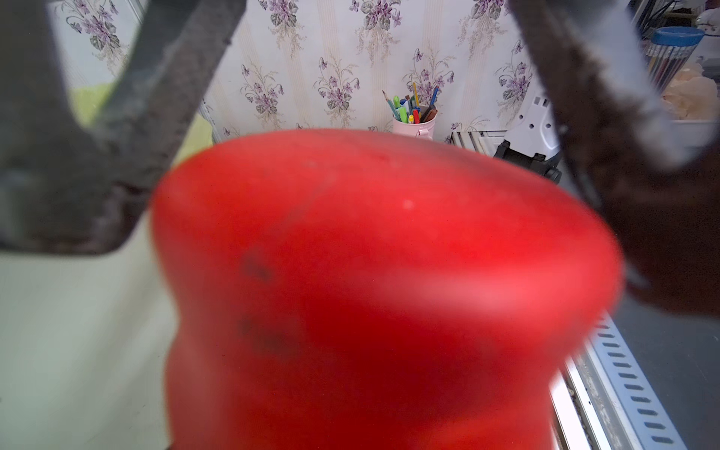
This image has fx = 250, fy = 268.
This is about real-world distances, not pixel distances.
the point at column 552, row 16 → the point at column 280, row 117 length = 752 mm
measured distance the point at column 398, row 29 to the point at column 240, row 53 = 386 mm
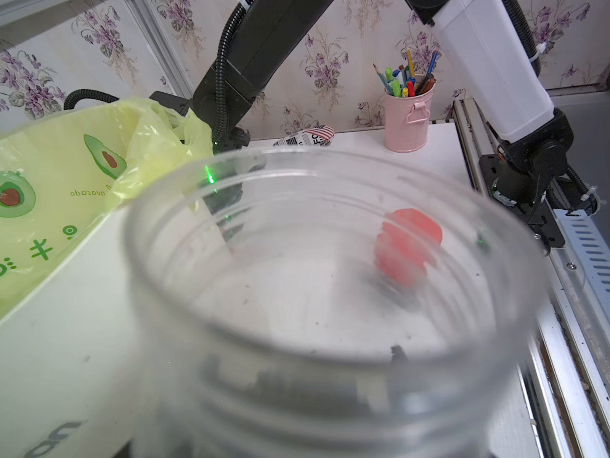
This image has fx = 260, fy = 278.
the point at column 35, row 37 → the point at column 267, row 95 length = 468 mm
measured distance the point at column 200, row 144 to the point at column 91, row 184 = 181 mm
